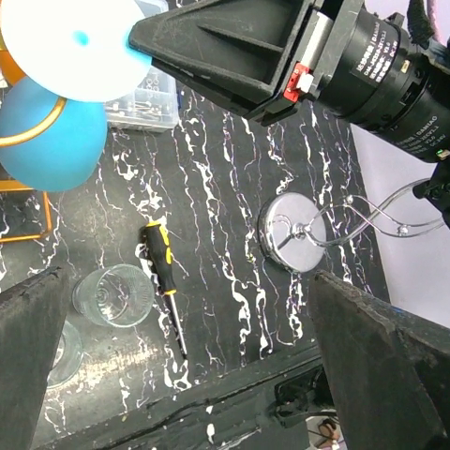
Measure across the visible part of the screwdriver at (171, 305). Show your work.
Physical size ≈ 19.4 cm
Endpoints: (153, 221), (182, 353)
Apparent size = sqrt((182 - 153)^2 + (353 - 221)^2) = 135 px
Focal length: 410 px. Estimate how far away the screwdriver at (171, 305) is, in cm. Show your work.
Distance from the camera = focal length * physical size / apparent size = 410 * 19.4 / 135 = 58.9 cm
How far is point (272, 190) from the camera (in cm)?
71.8
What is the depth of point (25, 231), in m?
0.500
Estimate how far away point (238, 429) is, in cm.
61.2
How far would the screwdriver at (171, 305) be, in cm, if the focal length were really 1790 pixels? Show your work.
Distance from the camera = focal length * physical size / apparent size = 1790 * 19.4 / 135 = 257.2 cm
